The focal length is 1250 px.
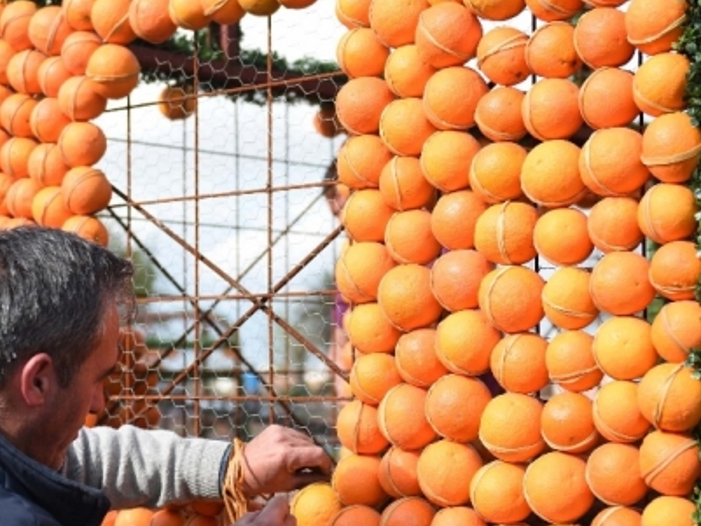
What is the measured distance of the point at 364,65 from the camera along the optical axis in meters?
4.38

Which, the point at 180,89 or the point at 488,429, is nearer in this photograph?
the point at 488,429

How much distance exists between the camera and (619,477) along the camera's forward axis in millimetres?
3650

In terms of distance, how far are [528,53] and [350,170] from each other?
76 cm

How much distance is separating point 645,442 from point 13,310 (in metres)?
2.16

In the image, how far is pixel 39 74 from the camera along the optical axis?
17.5ft

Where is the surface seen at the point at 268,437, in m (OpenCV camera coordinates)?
(-0.23, 0.49, 3.47)

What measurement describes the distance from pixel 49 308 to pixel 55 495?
1.04ft

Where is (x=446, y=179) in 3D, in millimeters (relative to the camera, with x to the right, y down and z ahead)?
(314, -274, 4099)

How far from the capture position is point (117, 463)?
10.7 feet

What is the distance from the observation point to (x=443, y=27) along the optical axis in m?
4.12

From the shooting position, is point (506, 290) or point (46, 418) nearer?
point (46, 418)

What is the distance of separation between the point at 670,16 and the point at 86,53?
99.6 inches

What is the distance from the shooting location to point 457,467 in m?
3.99

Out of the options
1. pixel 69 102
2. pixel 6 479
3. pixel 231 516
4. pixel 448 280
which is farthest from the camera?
pixel 69 102

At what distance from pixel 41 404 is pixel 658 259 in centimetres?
212

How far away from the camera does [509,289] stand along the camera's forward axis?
3.89 metres

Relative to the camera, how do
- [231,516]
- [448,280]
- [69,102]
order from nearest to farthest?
1. [231,516]
2. [448,280]
3. [69,102]

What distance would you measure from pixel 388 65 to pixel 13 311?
2.43 meters

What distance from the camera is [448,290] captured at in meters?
4.04

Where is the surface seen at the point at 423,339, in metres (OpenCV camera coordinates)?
(0.24, 0.25, 4.11)

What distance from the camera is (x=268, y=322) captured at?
15.6ft
